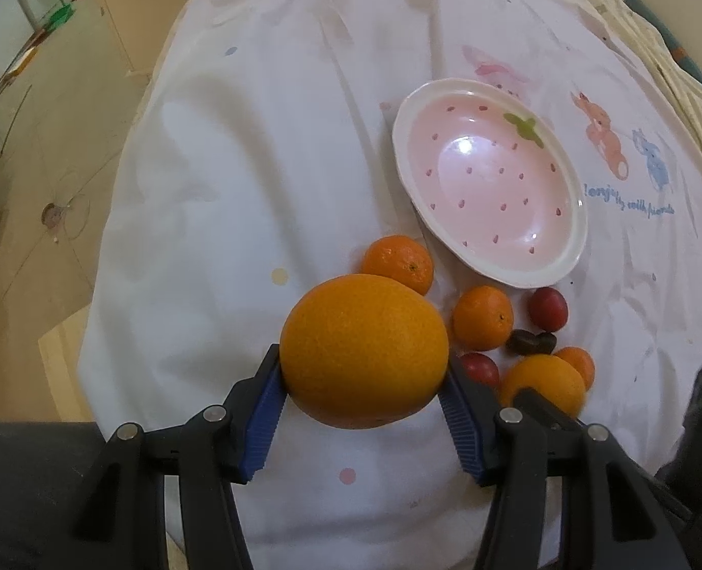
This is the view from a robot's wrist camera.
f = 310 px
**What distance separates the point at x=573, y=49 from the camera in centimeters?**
In camera coordinates, the point at x=573, y=49 has a depth of 32.7 cm.

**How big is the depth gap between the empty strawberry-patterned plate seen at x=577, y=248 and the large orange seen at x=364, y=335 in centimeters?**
The depth of the empty strawberry-patterned plate seen at x=577, y=248 exceeds that of the large orange seen at x=364, y=335 by 13.1 cm.

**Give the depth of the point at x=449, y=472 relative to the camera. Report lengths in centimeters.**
The distance between the camera and the point at x=449, y=472 comes out to 17.3 cm.

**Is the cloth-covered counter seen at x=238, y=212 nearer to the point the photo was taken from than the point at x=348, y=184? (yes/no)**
yes

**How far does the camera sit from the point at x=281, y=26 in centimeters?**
The point at x=281, y=26 appears at a camera distance of 21.1 cm.

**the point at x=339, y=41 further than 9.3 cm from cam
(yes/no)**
yes

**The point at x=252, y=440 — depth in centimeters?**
Relative to the camera, the point at x=252, y=440 sits at a depth of 7.2 cm.

